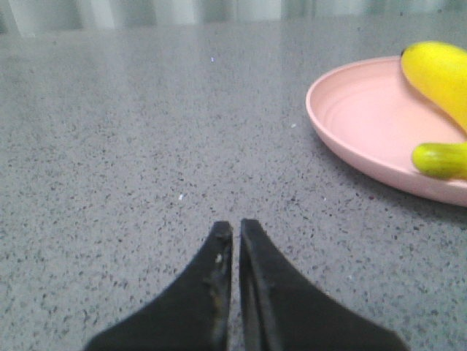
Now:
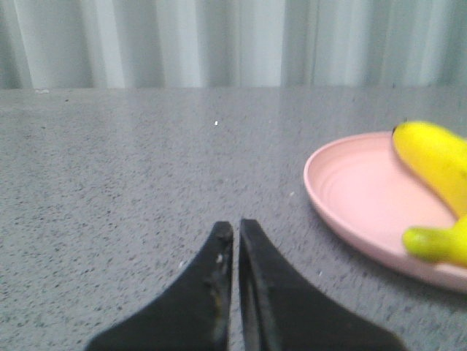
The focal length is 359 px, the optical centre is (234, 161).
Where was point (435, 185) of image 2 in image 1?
[446, 106]
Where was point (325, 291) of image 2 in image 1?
[330, 215]
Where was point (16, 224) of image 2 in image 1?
[9, 166]
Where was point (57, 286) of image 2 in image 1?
[55, 222]
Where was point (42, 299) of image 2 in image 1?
[40, 235]
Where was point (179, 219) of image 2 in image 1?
[177, 154]
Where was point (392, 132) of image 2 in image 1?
[400, 56]
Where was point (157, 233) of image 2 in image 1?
[155, 169]
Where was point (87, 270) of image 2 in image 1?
[85, 206]
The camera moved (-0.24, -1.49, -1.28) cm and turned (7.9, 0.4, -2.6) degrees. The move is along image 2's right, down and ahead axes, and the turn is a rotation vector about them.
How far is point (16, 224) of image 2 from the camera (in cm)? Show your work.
In image 1: (9, 166)
Lens distortion: small
Corrected for the turn = (9, 166) rotated by (-7.9, -0.4, 2.6) degrees = (2, 206)
Shift in y = 206 - 224 = -18 px
Pixels from centre = 206 - 161 = 45 px
Depth = (focal length * move down - pixels from centre * move ahead) / shift = (359 * (-1.49) - 45 * (-1.28)) / (-18) = (-534.91 - (-57.6)) / (-18) = -477.31 / (-18) = 26.5 cm
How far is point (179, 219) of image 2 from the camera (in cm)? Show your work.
In image 1: (177, 154)
Lens distortion: small
Corrected for the turn = (177, 154) rotated by (-7.9, -0.4, 2.6) degrees = (173, 201)
Shift in y = 201 - 219 = -18 px
Pixels from centre = 201 - 161 = 40 px
Depth = (focal length * move down - pixels from centre * move ahead) / shift = (359 * (-1.49) - 40 * (-1.28)) / (-18) = (-534.91 - (-51.2)) / (-18) = -483.71 / (-18) = 26.9 cm
